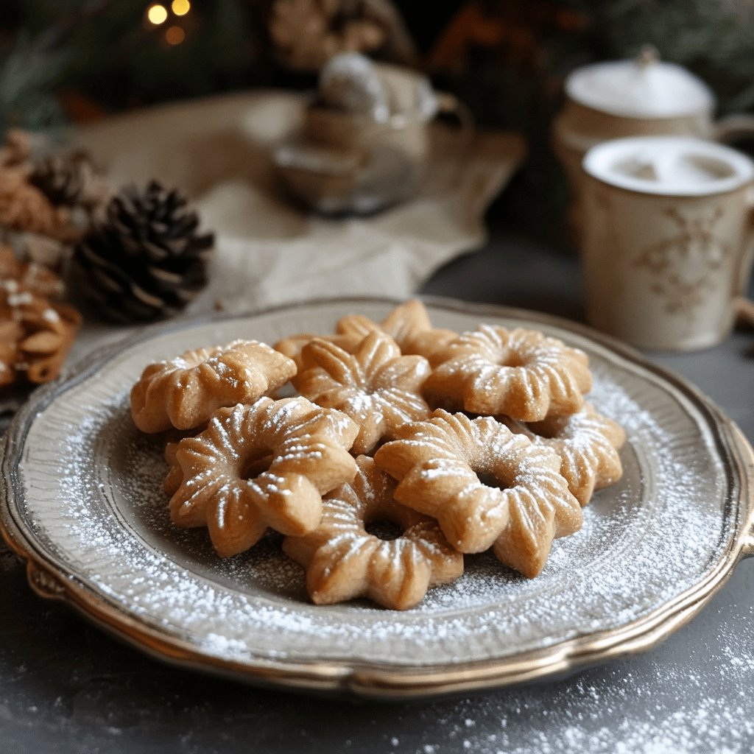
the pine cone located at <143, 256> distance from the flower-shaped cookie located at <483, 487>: 24 cm
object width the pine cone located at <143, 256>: 7 cm
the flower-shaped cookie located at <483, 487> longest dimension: 7 cm
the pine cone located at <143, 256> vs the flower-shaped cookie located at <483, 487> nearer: the flower-shaped cookie
